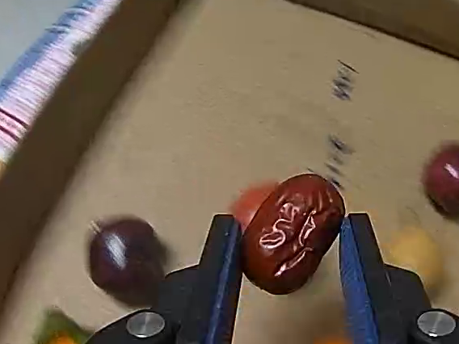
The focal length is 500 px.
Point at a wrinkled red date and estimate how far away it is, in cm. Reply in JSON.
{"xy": [293, 225], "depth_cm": 11.4}
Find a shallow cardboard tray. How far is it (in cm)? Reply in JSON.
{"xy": [253, 57], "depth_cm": 24.4}
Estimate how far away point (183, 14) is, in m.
0.26
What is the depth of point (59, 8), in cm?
130.5
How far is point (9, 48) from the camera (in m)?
1.21
